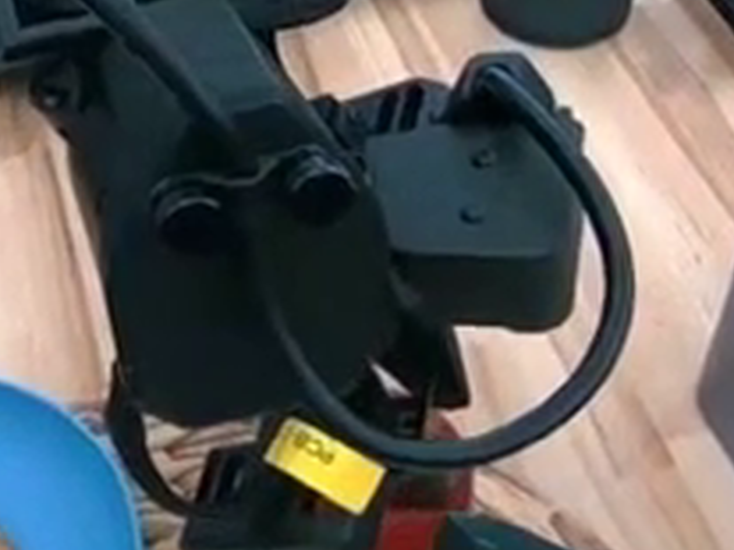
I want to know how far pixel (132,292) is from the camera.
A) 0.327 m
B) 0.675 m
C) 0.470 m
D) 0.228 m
D
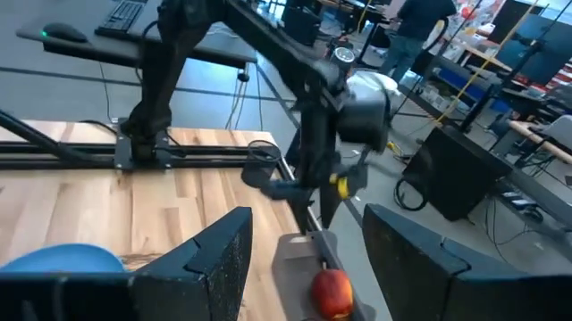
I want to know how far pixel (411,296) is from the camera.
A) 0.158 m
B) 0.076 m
B
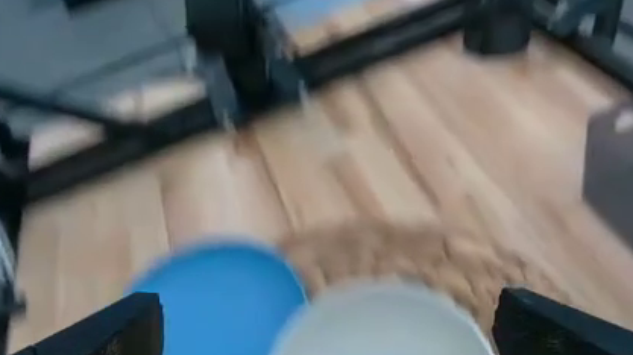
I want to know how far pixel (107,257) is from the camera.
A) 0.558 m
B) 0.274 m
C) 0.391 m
A
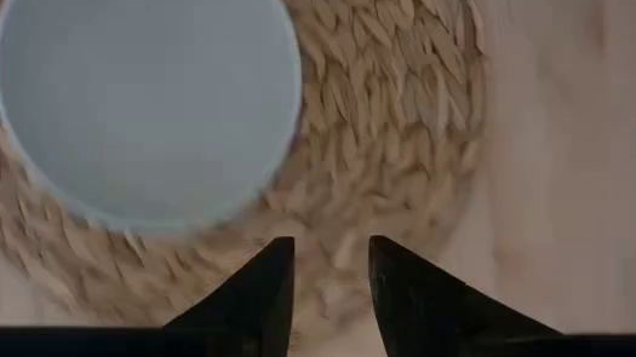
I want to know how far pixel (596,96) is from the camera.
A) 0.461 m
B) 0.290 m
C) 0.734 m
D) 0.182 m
B
